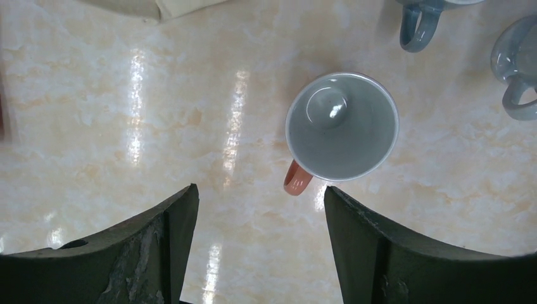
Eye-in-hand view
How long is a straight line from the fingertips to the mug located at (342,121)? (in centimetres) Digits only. 17.4
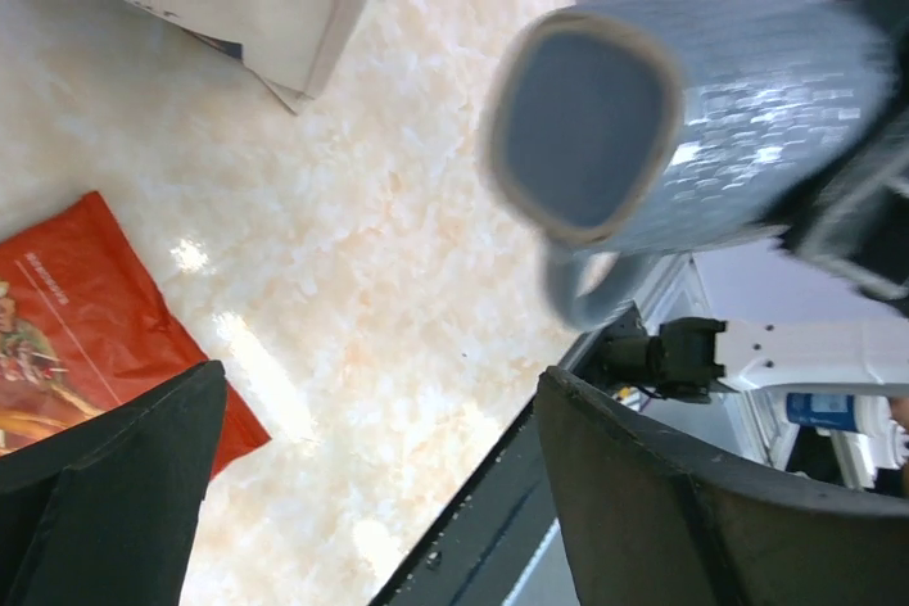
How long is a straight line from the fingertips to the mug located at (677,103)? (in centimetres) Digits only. 9.3
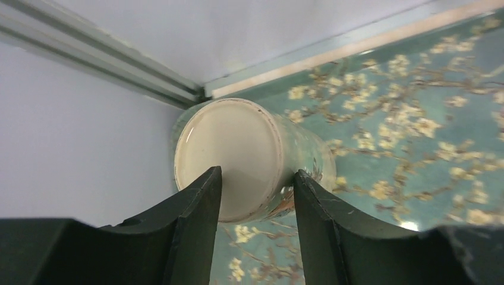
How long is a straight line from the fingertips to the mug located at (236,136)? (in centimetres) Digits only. 2.6
